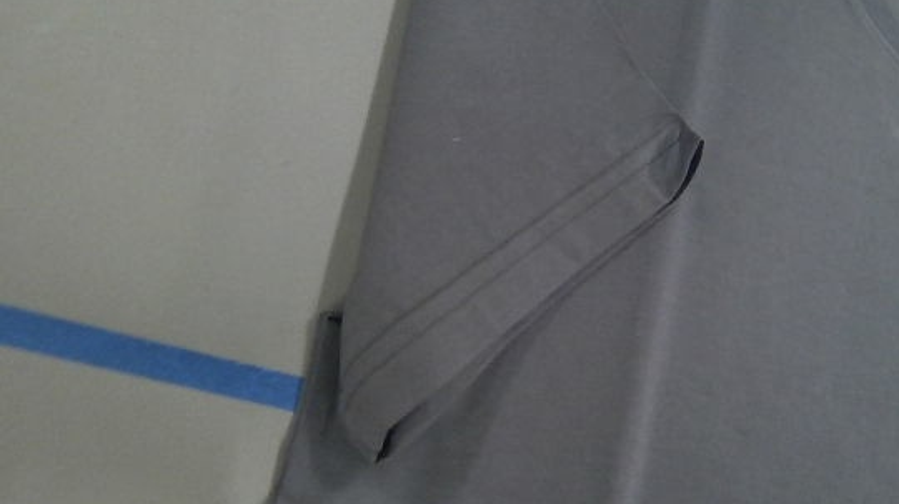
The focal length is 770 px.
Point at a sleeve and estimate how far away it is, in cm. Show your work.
Pixel: (535, 150)
Opposite edges: (378, 169), (645, 226)
Apparent span = √((645 - 378)² + (226 - 169)²) = 273 px
Real span ≈ 9.4 cm
Depth = focal length × real span / apparent span = 770 × 9.4 / 273 = 26.5 cm
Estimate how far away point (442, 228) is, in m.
0.24
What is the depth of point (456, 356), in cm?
23.7
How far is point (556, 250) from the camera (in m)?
0.26
